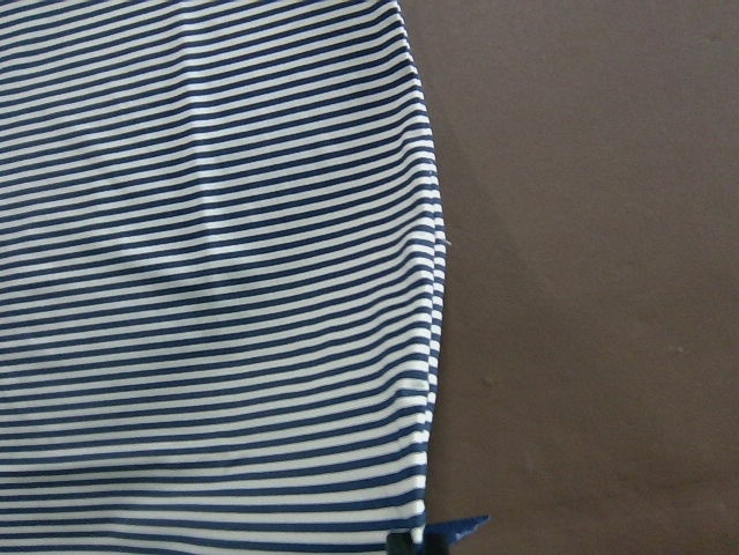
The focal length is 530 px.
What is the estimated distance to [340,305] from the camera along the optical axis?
0.241 m

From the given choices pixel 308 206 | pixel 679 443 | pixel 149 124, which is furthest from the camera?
pixel 149 124

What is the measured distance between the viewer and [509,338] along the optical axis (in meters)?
0.226

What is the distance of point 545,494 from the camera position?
218mm

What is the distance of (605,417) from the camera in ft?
0.710

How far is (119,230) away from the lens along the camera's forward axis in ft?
0.875

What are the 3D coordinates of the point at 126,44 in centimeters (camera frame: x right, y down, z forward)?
(-12.8, -12.1, 28.0)

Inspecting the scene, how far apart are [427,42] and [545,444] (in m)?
0.183

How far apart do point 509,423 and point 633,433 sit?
0.158 feet

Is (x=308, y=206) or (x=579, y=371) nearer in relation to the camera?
(x=579, y=371)

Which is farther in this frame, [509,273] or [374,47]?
[374,47]

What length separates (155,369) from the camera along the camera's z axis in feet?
0.837

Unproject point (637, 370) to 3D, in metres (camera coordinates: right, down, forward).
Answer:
(0.108, 0.038, 0.215)

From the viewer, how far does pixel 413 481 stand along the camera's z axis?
0.655 feet

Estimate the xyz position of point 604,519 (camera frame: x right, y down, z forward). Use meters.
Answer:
(0.093, 0.097, 0.213)

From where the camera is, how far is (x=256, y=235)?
0.252m

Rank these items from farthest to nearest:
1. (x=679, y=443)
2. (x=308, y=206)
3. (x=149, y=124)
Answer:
(x=149, y=124), (x=308, y=206), (x=679, y=443)

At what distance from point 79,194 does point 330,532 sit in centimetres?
20.7

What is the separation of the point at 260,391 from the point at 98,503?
94 mm

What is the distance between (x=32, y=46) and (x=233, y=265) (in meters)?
0.175

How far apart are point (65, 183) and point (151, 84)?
0.068m

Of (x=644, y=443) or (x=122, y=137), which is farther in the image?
(x=122, y=137)

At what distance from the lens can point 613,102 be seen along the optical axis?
0.741ft
